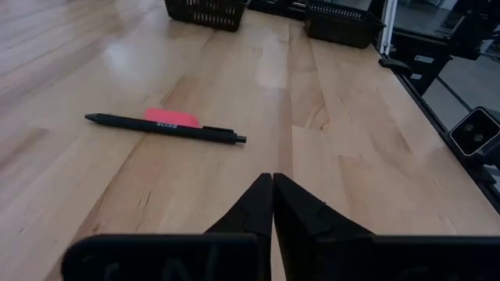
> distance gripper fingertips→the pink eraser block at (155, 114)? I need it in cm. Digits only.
17.4
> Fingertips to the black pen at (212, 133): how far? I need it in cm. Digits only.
13.8
